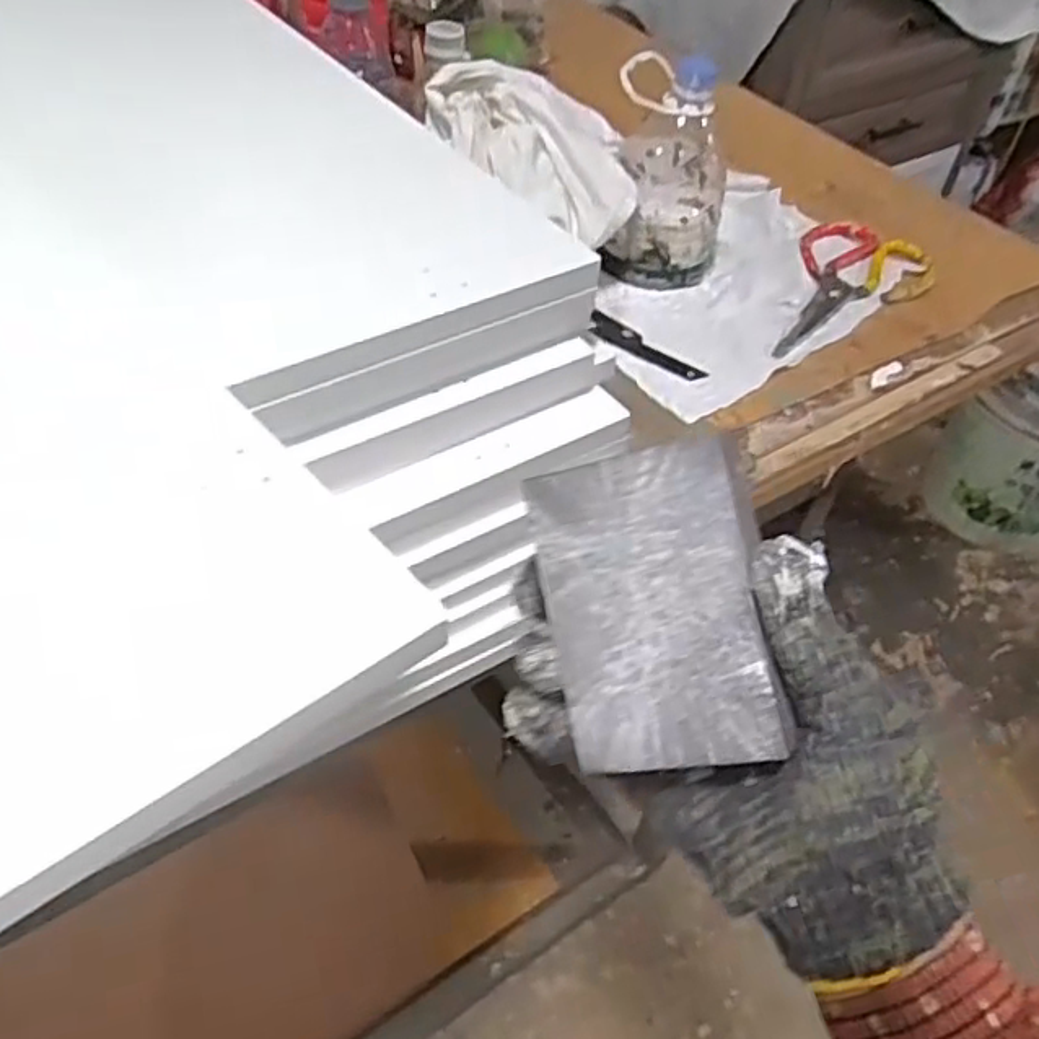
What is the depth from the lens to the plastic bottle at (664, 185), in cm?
76.9
